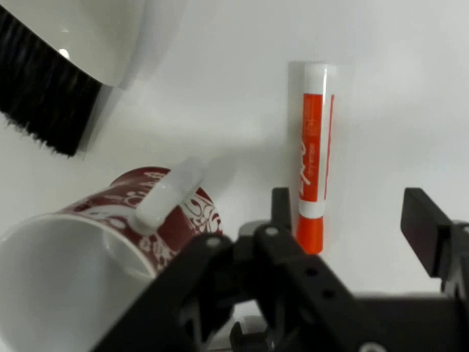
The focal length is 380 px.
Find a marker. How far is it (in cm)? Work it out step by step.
Position in the image: (314, 146)
Edge pixels: (301, 158), (329, 159)
Size in the image = sqrt((329 - 301)^2 + (159 - 158)^2) = 28 px
Actual size ≈ 1.7 cm
Depth = focal length * actual size / size in the image = 380 * 1.7 / 28 = 23.1 cm
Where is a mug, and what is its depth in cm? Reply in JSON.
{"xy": [84, 249], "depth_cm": 23.5}
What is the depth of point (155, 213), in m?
0.165
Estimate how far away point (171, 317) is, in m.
0.086
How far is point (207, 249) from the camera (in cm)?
11.2
